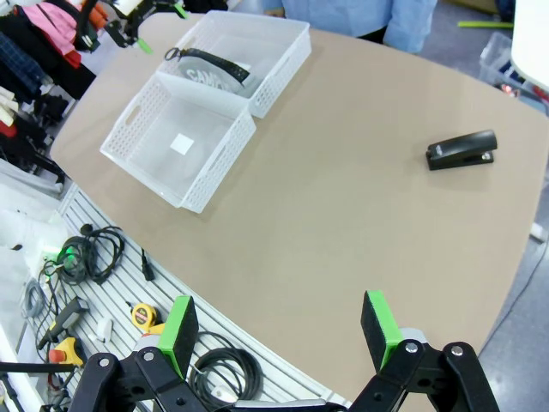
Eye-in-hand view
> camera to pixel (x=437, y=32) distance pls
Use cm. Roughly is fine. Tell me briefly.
Looking through the camera, pixel (x=437, y=32) is about 156 cm away.
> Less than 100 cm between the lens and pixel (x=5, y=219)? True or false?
true
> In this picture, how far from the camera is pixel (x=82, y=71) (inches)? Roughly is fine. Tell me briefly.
Seen from the camera, pixel (x=82, y=71) lies at a depth of 62 in.
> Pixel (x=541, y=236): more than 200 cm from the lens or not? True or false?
false
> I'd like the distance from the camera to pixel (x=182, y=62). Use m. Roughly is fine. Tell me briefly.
Looking through the camera, pixel (x=182, y=62) is about 0.60 m away.
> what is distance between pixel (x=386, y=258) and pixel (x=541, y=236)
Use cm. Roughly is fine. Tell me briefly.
Going straight from pixel (x=386, y=258) to pixel (x=541, y=236) covers 121 cm.
